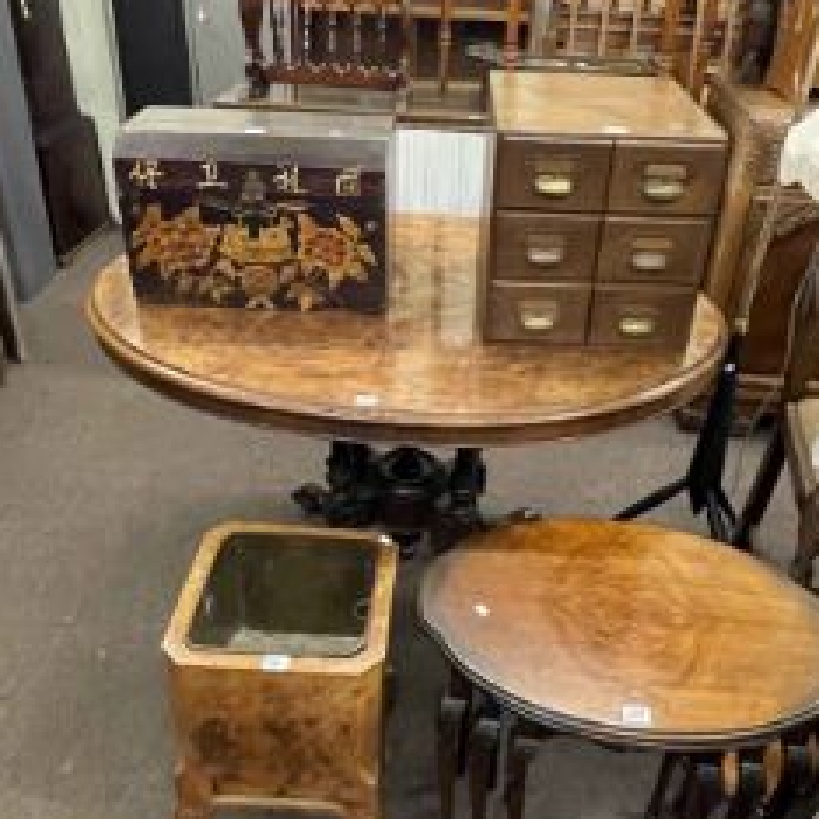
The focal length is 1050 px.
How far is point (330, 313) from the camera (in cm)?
179.4
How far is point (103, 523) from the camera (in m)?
2.652
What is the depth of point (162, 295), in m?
1.779
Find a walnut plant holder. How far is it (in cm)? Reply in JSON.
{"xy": [281, 687], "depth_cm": 154.3}
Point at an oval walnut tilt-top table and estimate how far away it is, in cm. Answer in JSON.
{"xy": [397, 383], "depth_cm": 161.7}
